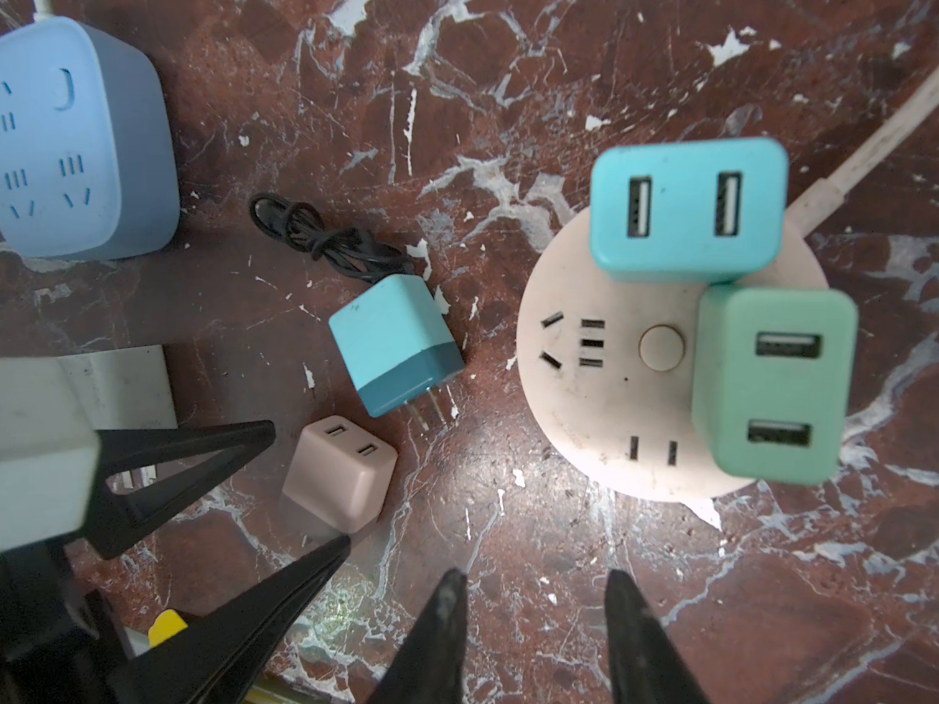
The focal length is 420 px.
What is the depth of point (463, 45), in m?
0.172
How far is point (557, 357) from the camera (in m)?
0.149
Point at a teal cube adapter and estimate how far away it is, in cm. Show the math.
Location: (776, 339)
Edge pixels: (763, 478), (780, 289)
Apparent span = sqrt((780 - 763)^2 + (478 - 289)^2) = 190 px
Real span: about 3.9 cm
Distance = focal length * real span / apparent span = 420 * 3.9 / 190 = 8.6 cm
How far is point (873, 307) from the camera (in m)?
0.147
